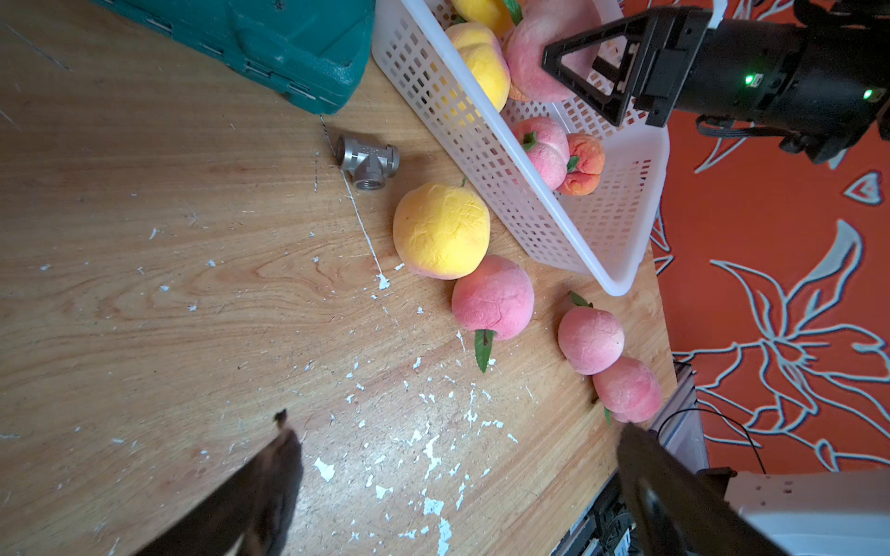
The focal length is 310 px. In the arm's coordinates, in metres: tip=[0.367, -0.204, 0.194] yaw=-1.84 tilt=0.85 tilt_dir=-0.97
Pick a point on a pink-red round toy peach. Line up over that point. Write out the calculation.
Pink-red round toy peach: at (628, 388)
Going straight down, the gripper lands at: (314, 369)
Error right in the image ≈ 0.359 m
Error up in the image ≈ -0.047 m
Image right, in the arm's axes = (cos(yaw), sin(yaw)) = (cos(-1.84), sin(-1.84)) = (-0.266, -0.964)
Image up, in the arm's axes = (-sin(yaw), cos(yaw)) = (0.964, -0.266)
Move = error right × image right + error up × image up = 0.359 × (-0.266, -0.964) + (-0.047) × (0.964, -0.266) = (-0.141, -0.334) m
Target = tip + move = (0.367, -0.204) + (-0.141, -0.334) = (0.226, -0.538) m
Distance to move = √((-0.141)² + (-0.334)²) = 0.363 m
Already lined up (within 0.02 m)? 0.363 ≥ 0.02, so no
